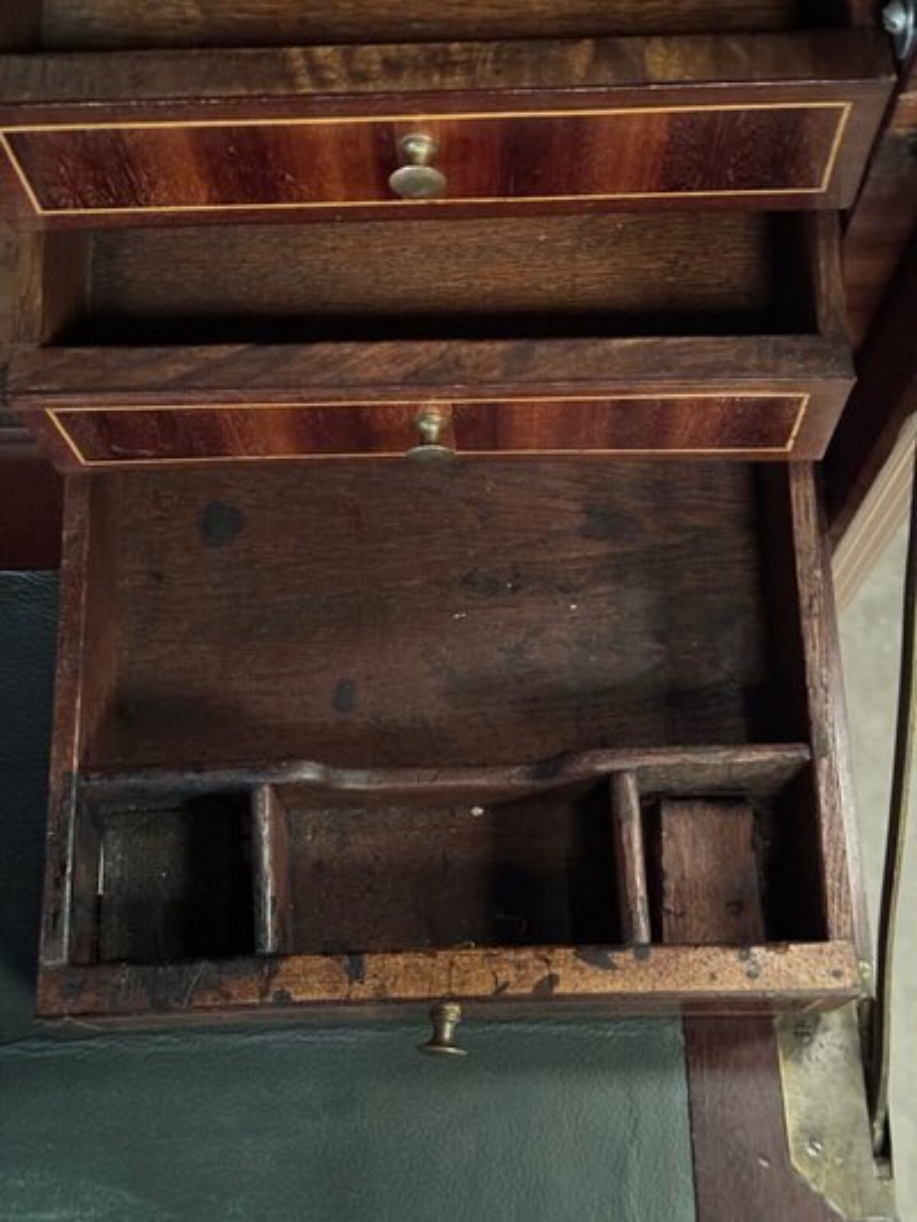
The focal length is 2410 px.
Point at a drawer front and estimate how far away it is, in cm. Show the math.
Location: (448, 427)
Endpoints: (63, 434), (798, 420)
Size in the image = √((798 - 63)² + (434 - 420)²) = 735 px
True size ≈ 22.5 cm
Distance = focal length × true size / size in the image = 2410 × 22.5 / 735 = 73.8 cm
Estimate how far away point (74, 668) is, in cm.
76.8
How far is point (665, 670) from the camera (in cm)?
81.1
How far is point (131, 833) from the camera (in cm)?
80.1
